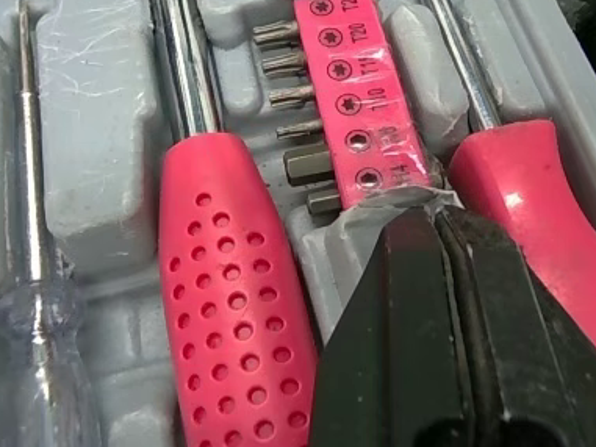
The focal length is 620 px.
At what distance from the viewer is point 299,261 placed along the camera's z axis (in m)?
0.107

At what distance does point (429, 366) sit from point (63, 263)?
7.0 cm

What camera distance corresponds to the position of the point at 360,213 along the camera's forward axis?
0.328 feet

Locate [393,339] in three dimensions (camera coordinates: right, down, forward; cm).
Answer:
(1.0, 1.2, 6.5)

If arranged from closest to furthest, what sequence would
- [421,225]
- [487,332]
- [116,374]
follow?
[487,332]
[421,225]
[116,374]

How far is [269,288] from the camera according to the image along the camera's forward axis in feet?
0.323

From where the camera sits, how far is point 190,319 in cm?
9.8

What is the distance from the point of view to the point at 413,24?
0.115 meters

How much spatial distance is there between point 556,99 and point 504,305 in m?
0.056

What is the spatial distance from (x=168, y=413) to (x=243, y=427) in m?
0.015

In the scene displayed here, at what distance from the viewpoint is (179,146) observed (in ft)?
0.359

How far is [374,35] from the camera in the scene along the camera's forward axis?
0.115m

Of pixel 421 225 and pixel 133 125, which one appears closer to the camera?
pixel 421 225

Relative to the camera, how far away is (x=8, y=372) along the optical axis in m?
0.101

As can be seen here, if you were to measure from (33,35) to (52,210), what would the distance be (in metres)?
0.042

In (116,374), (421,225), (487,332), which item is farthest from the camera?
(116,374)

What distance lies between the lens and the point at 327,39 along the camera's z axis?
4.53 inches

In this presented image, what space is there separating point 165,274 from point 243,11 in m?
0.053

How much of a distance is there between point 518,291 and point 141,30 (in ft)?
0.284

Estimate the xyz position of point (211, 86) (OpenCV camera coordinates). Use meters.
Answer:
(-0.016, -0.026, 0.120)

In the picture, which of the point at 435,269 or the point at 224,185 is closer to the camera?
the point at 435,269

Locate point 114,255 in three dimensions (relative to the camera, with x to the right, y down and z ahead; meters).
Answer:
(-0.030, 0.005, 0.109)

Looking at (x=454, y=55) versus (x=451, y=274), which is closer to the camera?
(x=451, y=274)
